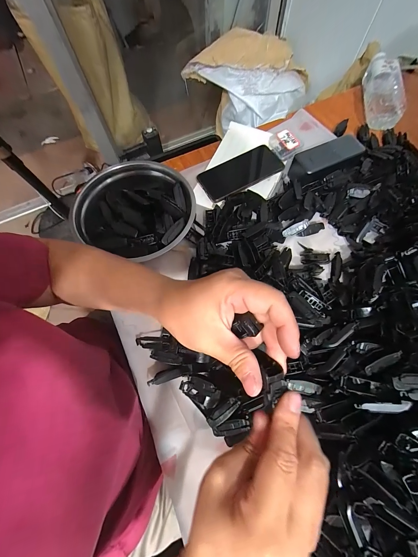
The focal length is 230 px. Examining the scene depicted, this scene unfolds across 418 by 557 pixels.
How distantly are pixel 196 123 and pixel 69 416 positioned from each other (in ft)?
5.007

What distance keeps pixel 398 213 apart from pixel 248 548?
1.604 feet

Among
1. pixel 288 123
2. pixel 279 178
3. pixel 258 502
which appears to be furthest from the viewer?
pixel 288 123

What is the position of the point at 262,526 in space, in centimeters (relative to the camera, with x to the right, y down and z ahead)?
(2.9, 13.2, 12.2)

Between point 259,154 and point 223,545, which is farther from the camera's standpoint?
point 259,154

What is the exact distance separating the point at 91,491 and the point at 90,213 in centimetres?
39.8

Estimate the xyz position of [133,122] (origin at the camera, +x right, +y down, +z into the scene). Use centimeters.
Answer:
(-38.1, -78.5, 115.8)

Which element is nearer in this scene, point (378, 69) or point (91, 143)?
point (378, 69)

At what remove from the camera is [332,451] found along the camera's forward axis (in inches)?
11.13

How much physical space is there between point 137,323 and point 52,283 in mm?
143

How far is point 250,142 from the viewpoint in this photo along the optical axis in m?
0.479

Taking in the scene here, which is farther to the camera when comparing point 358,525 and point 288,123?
point 288,123

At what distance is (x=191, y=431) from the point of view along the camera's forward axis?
31.2cm

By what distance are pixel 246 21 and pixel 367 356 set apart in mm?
1410

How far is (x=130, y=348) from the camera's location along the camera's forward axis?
1.167 ft

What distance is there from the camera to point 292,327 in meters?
0.149

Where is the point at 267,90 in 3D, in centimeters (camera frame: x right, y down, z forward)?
(22.6, -72.0, 88.3)

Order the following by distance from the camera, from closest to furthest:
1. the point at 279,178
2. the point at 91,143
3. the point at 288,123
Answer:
1. the point at 279,178
2. the point at 288,123
3. the point at 91,143

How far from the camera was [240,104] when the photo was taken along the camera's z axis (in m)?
0.930

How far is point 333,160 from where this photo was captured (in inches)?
16.74

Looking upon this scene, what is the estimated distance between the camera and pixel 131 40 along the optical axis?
1566 mm

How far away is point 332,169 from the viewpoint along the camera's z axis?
427 millimetres

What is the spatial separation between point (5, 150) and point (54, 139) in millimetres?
796
